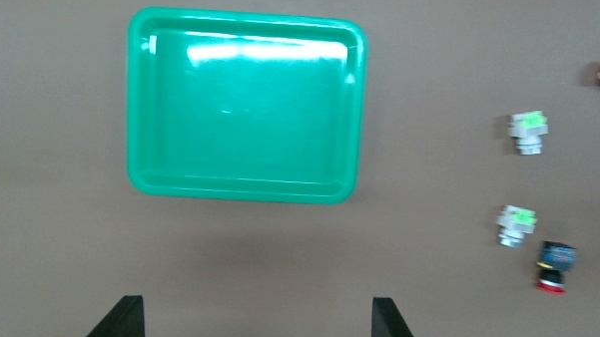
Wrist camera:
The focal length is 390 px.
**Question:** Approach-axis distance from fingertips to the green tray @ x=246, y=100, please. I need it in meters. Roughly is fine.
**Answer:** 0.42 m

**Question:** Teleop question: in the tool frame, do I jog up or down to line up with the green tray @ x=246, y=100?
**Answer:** up

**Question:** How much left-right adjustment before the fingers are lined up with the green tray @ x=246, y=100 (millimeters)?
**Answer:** left: 46 mm

